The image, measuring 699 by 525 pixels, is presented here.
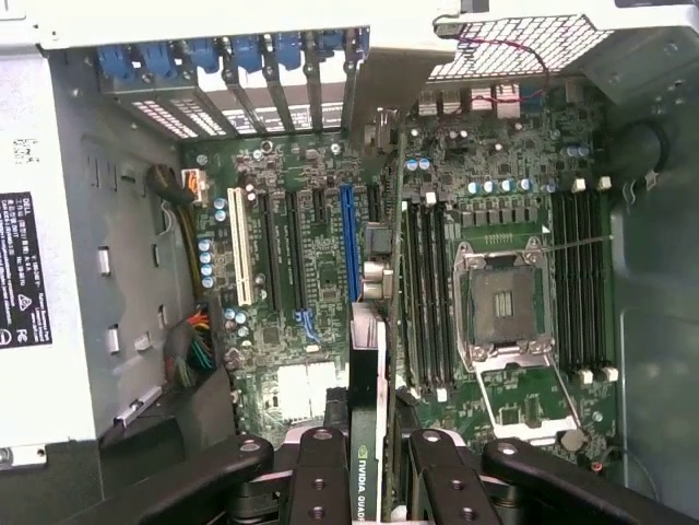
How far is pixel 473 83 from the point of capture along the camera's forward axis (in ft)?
0.976

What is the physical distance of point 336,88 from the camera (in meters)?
0.236

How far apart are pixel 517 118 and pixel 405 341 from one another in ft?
0.633

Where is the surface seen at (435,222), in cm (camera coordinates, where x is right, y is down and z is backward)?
(6.6, -3.4, -33.0)

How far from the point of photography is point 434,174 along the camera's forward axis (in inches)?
13.07

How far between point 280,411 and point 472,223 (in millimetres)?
210

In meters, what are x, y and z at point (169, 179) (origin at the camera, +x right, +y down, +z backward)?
(-0.111, -0.054, -0.265)

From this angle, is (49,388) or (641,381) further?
(641,381)

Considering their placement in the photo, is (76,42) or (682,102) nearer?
(76,42)

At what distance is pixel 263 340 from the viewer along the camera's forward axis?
0.333 metres

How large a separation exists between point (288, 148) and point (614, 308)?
28.8 centimetres

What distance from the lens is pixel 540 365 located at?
1.102 feet

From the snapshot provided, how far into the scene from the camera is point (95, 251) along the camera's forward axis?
201mm

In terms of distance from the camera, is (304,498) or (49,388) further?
(49,388)

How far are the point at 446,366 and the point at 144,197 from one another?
0.808 feet

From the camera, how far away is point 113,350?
209mm

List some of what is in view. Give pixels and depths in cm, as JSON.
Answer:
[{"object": "gpu", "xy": [368, 439], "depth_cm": 12.8}]

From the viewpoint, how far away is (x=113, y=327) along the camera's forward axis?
0.694ft
